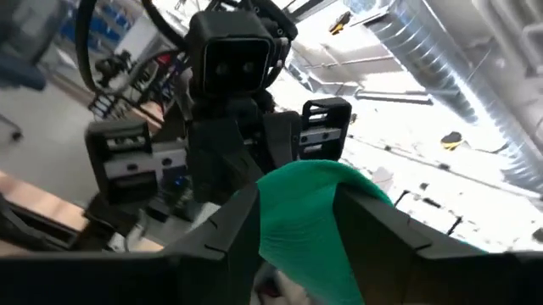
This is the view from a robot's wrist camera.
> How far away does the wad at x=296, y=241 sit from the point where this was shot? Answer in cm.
Roughly 10cm
